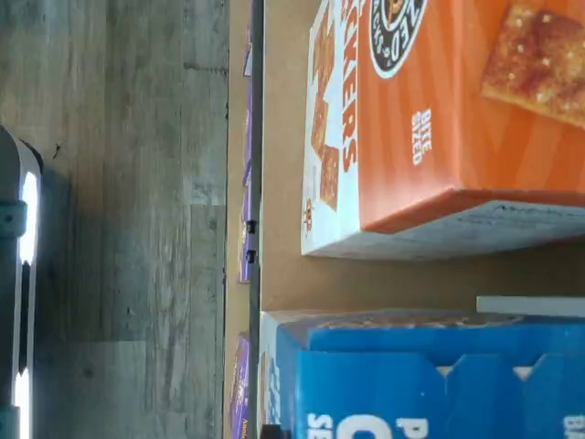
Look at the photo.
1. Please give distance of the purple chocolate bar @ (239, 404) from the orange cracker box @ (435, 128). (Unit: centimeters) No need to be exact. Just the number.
71
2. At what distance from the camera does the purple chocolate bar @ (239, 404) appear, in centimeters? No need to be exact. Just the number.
78
